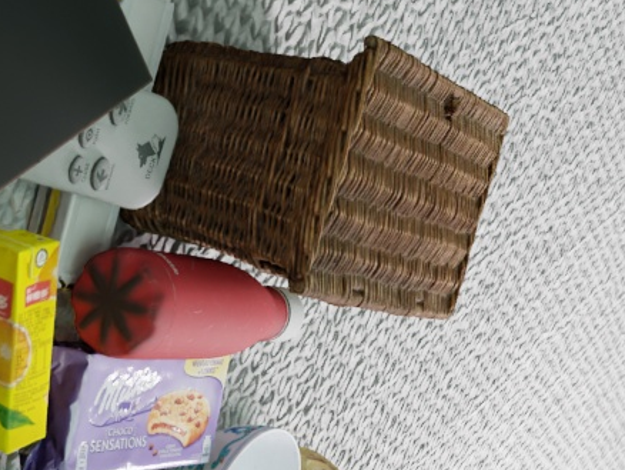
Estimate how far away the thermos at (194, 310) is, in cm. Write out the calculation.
Edges: (71, 304), (291, 304)
Real span parallel to the image plane ≈ 15.8 cm
Apparent span = 291 - 71 = 220 px
Focal length ≈ 1310 px
Depth = focal length * real span / apparent span = 1310 * 15.8 / 220 = 94.1 cm
